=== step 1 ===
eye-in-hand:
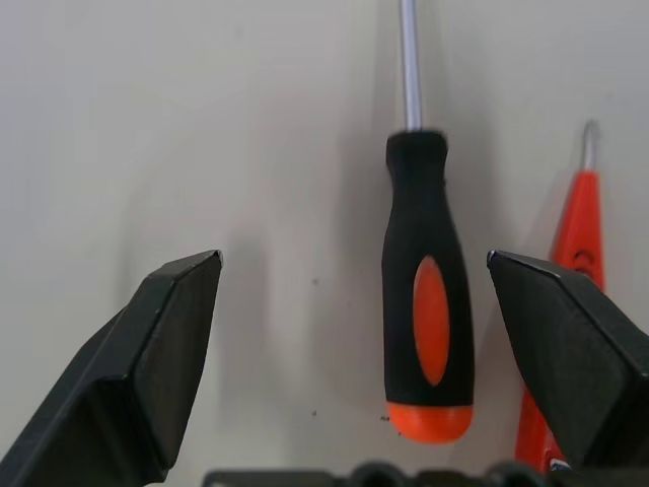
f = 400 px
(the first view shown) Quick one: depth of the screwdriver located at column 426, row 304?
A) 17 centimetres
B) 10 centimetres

B) 10 centimetres

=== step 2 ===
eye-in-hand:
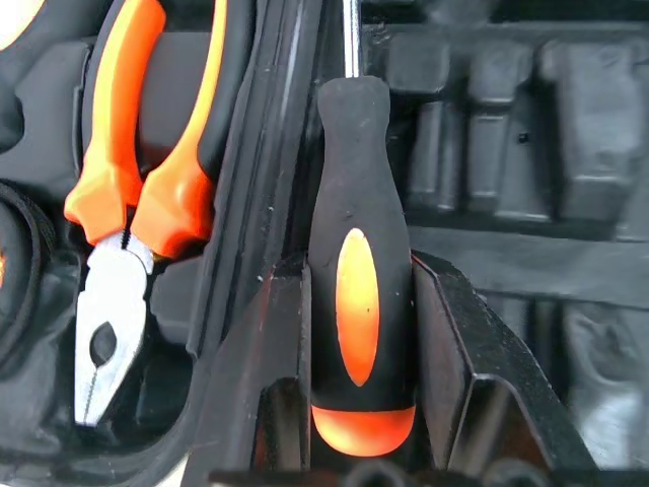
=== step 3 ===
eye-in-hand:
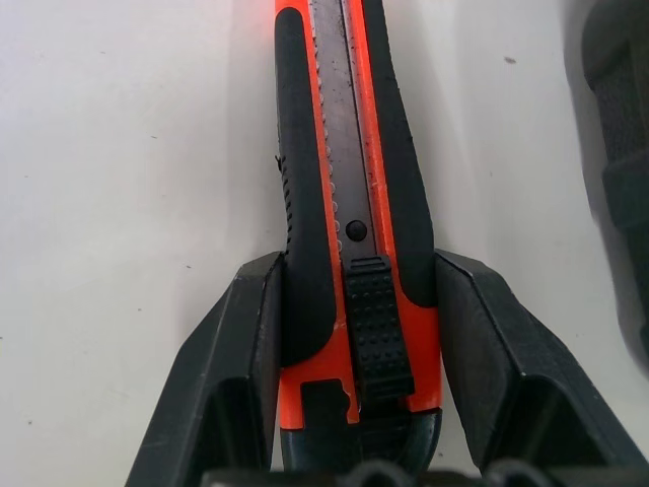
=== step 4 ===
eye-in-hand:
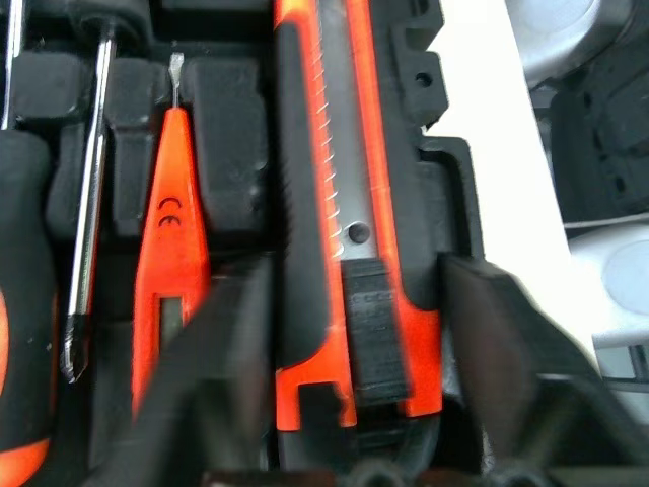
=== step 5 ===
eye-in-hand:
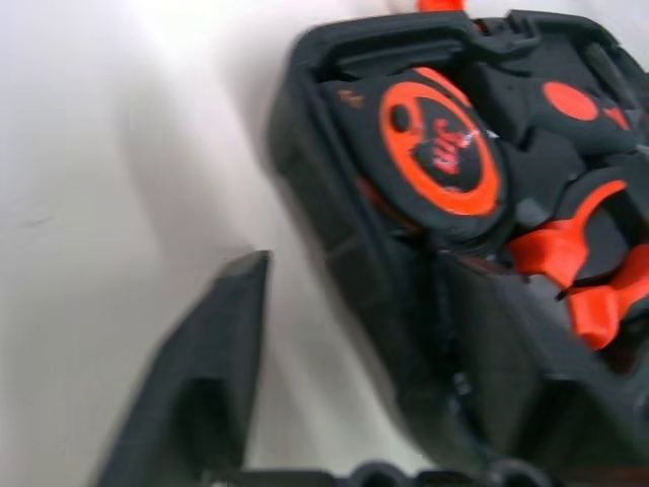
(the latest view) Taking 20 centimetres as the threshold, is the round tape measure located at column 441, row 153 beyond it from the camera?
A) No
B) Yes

A) No

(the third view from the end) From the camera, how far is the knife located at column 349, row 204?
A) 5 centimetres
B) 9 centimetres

B) 9 centimetres

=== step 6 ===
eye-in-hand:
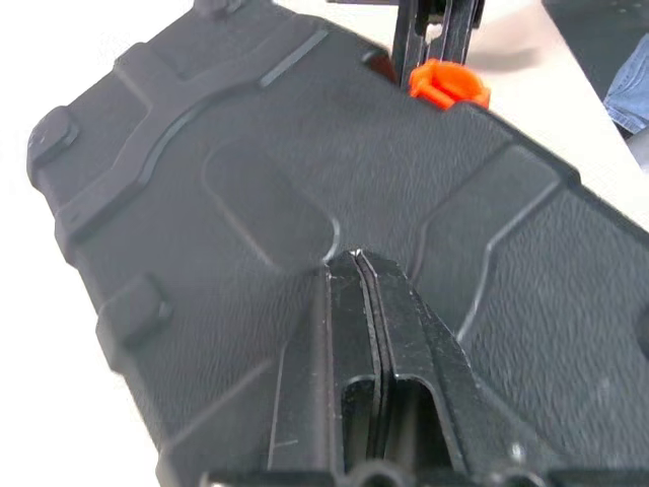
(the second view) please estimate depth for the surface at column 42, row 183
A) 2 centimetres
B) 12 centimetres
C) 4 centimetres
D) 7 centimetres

B) 12 centimetres

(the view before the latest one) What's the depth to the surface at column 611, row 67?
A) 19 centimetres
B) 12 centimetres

A) 19 centimetres

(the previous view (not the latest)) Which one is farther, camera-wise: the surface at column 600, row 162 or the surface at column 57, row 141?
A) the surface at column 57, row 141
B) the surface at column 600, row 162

B) the surface at column 600, row 162

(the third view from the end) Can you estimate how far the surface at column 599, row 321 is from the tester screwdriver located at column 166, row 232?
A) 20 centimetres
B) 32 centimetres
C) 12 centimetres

B) 32 centimetres

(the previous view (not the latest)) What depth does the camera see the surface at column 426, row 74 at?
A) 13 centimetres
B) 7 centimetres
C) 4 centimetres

A) 13 centimetres

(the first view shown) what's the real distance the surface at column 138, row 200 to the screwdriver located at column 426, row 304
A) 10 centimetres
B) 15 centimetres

A) 10 centimetres

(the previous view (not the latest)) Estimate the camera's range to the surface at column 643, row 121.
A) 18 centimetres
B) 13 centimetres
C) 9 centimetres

A) 18 centimetres

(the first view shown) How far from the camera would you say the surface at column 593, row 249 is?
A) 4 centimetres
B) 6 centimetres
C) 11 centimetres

C) 11 centimetres

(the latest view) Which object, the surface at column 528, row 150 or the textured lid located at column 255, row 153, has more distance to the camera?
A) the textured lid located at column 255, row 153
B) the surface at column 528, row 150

A) the textured lid located at column 255, row 153

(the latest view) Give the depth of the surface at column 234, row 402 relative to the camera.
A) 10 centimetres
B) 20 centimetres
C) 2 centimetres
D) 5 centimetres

A) 10 centimetres

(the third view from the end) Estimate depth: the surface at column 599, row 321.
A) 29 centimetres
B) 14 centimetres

A) 29 centimetres

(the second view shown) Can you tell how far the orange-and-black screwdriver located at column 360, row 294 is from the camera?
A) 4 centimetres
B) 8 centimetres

B) 8 centimetres

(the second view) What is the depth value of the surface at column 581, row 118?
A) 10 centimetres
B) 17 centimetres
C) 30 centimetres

A) 10 centimetres

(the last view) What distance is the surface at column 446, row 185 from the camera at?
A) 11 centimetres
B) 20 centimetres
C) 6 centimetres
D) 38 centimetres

A) 11 centimetres

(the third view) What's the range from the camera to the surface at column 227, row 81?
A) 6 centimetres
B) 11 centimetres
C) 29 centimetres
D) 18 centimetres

B) 11 centimetres

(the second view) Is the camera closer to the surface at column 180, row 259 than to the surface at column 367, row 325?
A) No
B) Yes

A) No

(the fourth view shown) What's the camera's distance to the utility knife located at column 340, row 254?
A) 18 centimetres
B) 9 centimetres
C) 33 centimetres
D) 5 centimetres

B) 9 centimetres

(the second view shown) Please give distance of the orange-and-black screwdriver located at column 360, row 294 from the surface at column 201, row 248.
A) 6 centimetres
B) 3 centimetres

A) 6 centimetres

